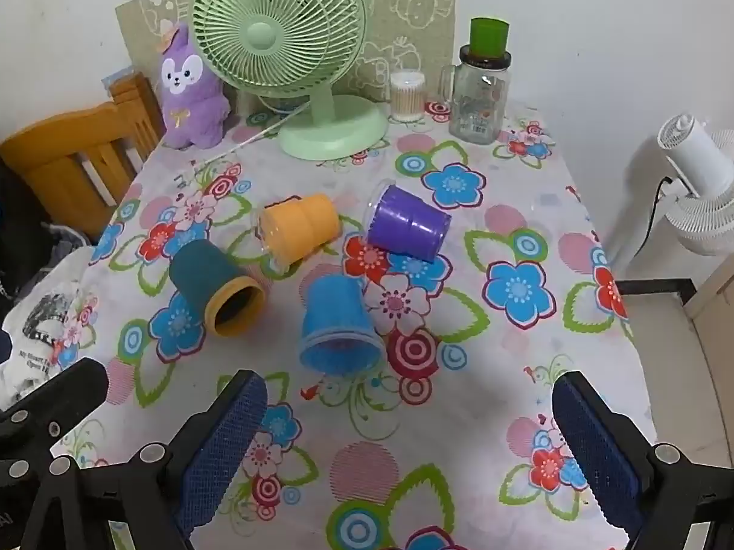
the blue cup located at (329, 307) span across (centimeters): 5.8
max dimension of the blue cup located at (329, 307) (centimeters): 9.4
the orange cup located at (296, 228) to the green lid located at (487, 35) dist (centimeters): 34.6
